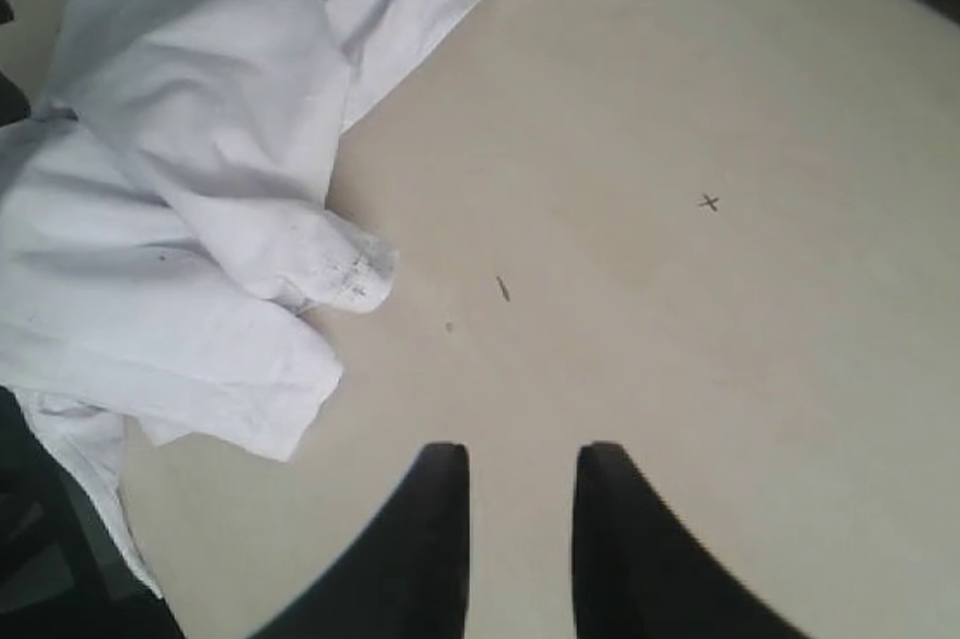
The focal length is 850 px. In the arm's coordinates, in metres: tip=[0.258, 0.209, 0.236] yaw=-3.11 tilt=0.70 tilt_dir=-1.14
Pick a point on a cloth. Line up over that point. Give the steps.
Cloth: at (154, 237)
Where the gripper would land: (695, 513)
Error right in the picture ≈ -0.239 m
Error up in the picture ≈ 0.121 m
Picture right, in the arm's axes = (cos(yaw), sin(yaw)) = (cos(-3.11), sin(-3.11)) = (-1.000, -0.032)
Picture up, in the arm's axes = (-sin(yaw), cos(yaw)) = (0.032, -1.000)
Move = error right × picture right + error up × picture up = -0.239 × (-1.000, -0.032) + 0.121 × (0.032, -1.000) = (0.243, -0.113) m
Target = tip + move = (0.258, 0.209) + (0.243, -0.113) = (0.501, 0.096) m
Length of the move = √(0.243² + (-0.113)²) = 0.268 m
Lined up before the move (within 0.02 m)? 0.268 ≥ 0.02, so no
